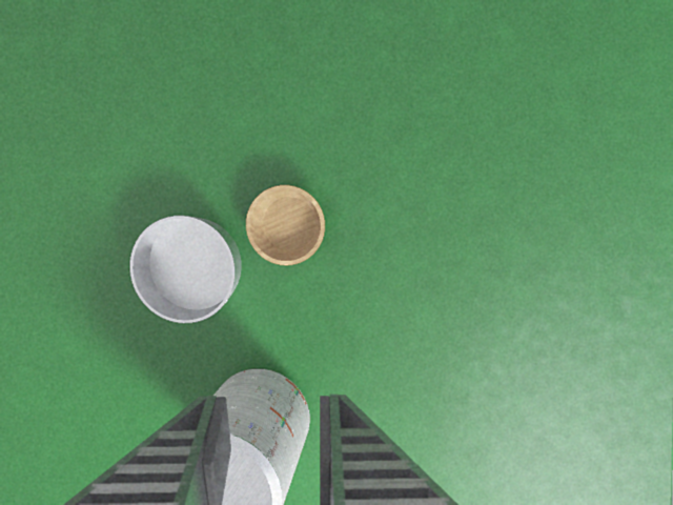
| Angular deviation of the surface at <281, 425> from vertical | 0 degrees |
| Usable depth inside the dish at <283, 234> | 0.015m |
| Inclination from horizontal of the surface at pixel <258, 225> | 70 degrees |
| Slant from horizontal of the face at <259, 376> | 90 degrees |
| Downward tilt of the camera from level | 80 degrees |
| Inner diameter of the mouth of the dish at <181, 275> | 0.070m |
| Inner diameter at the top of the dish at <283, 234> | 0.049m |
